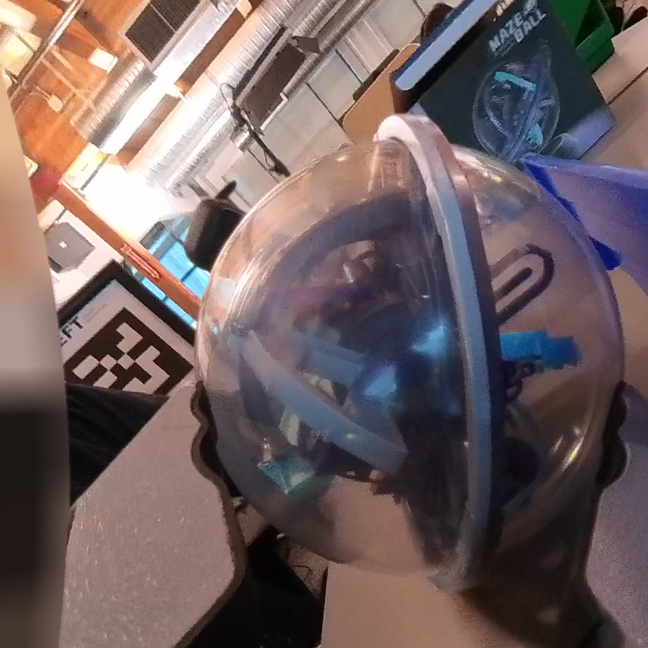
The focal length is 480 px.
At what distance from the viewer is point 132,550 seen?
77mm

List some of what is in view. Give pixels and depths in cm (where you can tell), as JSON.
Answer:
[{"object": "dark box", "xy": [513, 95], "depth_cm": 54.7}, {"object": "green bin", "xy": [574, 3], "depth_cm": 88.0}, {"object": "ball", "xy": [396, 372], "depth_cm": 10.5}, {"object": "seam ring", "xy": [463, 342]}]

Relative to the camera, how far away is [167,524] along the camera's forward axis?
8.2cm

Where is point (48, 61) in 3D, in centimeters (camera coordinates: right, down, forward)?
(-214.1, -200.9, 485.0)

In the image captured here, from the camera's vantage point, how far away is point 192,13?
4435mm

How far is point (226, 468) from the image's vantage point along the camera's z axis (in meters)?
0.127

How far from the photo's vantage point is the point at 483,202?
0.410 ft

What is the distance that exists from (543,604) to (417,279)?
4.97 inches

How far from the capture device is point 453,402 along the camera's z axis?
99 millimetres

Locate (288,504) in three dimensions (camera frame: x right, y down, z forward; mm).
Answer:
(-9, 46, 119)

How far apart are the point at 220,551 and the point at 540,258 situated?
9.8cm

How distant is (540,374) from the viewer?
108 millimetres

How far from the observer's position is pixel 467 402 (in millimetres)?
94
